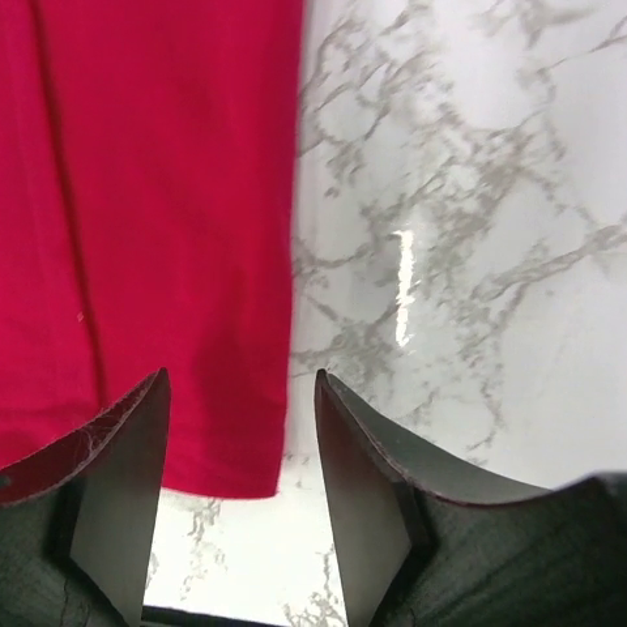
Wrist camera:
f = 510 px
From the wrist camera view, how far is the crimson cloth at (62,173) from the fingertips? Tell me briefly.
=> roughly 9.5 cm
